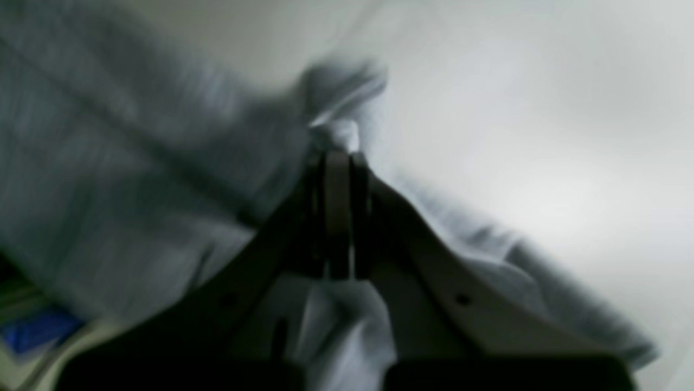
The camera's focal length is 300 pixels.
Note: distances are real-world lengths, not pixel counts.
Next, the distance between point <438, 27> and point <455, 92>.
5.4cm
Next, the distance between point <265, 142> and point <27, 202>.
16.9cm
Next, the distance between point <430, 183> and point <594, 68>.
16.9cm
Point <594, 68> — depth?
23.8cm
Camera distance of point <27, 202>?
20.3cm
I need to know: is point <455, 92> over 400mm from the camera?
No
